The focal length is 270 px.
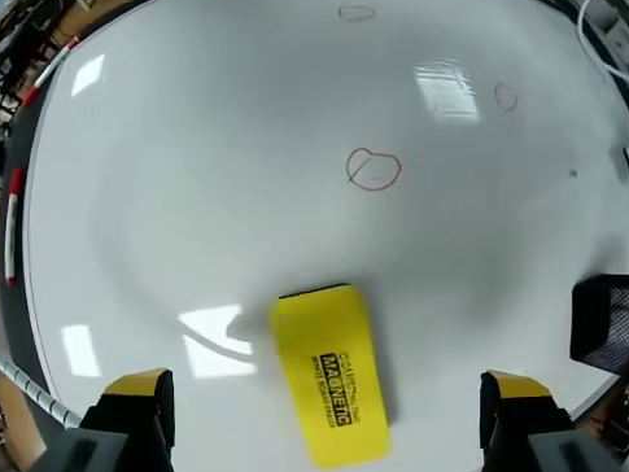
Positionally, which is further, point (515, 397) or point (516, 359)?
point (516, 359)

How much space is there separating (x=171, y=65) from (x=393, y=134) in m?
0.20

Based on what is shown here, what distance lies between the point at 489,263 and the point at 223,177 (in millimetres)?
186

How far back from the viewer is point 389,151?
0.552ft

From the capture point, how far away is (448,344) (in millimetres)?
152

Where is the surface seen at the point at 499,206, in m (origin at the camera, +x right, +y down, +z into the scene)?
(0.132, -0.024, 0.163)

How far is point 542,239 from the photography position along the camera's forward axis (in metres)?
0.16

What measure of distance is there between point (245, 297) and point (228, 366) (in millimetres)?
47

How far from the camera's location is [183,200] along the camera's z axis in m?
0.17

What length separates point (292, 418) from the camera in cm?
14.8

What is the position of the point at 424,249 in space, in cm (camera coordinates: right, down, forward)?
(6.8, 0.8, 16.0)

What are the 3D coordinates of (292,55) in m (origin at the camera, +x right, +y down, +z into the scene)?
(-0.019, -0.142, 0.180)

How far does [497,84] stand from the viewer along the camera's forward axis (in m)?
0.18

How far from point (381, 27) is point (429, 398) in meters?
0.29

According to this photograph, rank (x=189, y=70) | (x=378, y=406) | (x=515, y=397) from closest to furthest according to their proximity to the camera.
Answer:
(x=515, y=397), (x=378, y=406), (x=189, y=70)

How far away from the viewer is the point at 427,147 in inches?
6.63

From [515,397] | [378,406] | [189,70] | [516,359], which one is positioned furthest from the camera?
[189,70]

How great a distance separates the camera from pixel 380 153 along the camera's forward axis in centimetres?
16.8

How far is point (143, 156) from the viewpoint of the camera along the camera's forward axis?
0.566 ft

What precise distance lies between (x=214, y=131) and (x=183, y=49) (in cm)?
11.1

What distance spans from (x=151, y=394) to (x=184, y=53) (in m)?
0.25

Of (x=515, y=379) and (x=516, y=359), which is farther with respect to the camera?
(x=516, y=359)

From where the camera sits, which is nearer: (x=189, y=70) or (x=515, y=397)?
(x=515, y=397)
